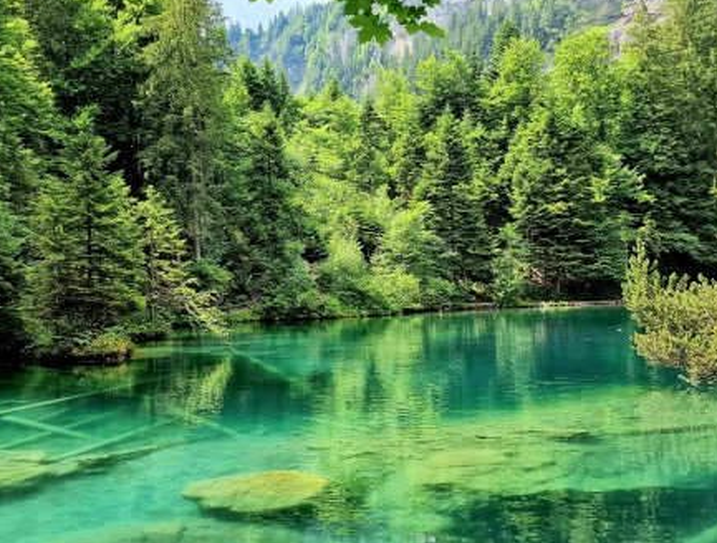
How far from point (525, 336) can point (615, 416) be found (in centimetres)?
1463

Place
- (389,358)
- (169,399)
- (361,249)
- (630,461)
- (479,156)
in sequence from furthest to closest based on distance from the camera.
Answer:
1. (479,156)
2. (361,249)
3. (389,358)
4. (169,399)
5. (630,461)

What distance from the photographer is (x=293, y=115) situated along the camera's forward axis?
5218 centimetres

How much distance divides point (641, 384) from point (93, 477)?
12.2 metres

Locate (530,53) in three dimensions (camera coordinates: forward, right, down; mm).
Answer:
(56106, 13439, -17348)

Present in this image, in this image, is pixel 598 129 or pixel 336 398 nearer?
pixel 336 398

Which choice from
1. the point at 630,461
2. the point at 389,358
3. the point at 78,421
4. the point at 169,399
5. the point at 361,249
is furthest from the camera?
the point at 361,249

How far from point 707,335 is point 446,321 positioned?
63.4 feet

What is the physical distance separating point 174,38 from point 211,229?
9.00m

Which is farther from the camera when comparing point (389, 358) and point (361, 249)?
point (361, 249)

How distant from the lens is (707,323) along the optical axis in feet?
53.0

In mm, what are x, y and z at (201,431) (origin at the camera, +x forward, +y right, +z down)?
(11264, -2741, 2771)

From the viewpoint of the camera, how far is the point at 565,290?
152 ft

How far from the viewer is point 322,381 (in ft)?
54.8

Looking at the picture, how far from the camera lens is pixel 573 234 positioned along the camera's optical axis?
150ft

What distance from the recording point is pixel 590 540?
21.8ft

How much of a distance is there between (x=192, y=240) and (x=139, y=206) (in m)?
9.61

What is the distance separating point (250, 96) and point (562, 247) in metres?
22.7

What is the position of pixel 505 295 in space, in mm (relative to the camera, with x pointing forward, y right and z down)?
(43675, 9082, 1552)

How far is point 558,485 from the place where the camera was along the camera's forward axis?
329 inches

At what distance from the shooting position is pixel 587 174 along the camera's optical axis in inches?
1853

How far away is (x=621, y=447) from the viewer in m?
10.2

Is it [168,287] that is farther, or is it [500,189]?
[500,189]
